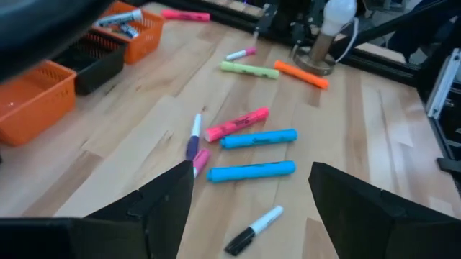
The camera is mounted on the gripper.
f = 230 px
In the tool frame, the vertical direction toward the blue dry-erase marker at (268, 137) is down.
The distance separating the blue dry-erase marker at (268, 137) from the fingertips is 0.243m.
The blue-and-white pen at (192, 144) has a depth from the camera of 0.323m.
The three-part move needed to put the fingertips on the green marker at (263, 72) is 0.052m right, 0.007m up and 0.392m forward.
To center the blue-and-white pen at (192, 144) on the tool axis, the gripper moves 0.065m left and 0.071m down.
